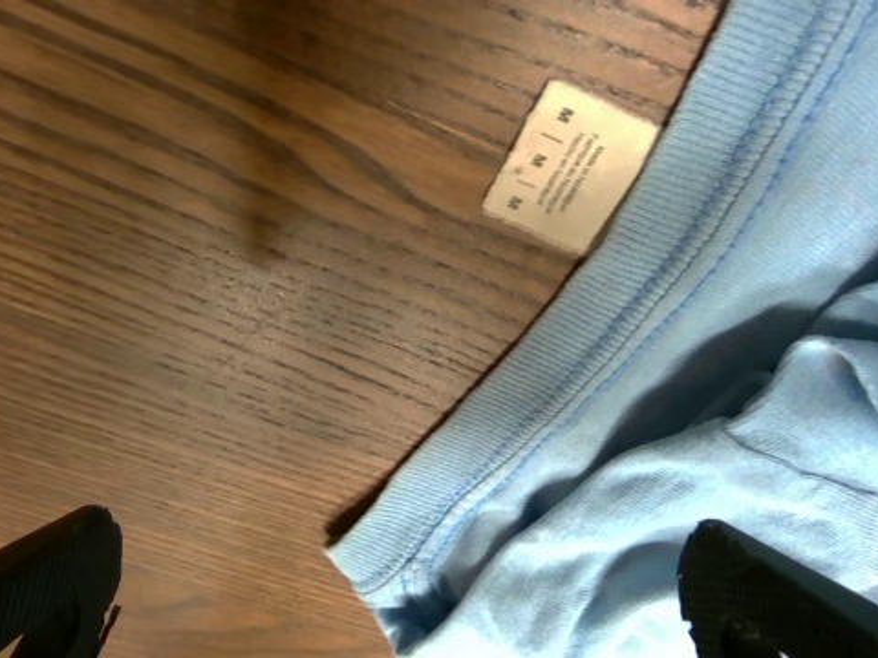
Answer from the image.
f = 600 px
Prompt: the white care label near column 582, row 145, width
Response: The real-world width of the white care label near column 582, row 145 is close to 2.3 cm.

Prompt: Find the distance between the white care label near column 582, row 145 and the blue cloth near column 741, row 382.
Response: Measured point to point, the white care label near column 582, row 145 and the blue cloth near column 741, row 382 are 6.8 cm apart.

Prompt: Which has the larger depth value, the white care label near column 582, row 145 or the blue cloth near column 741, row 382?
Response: Out of the white care label near column 582, row 145 and the blue cloth near column 741, row 382, the one further from the camera is the blue cloth.

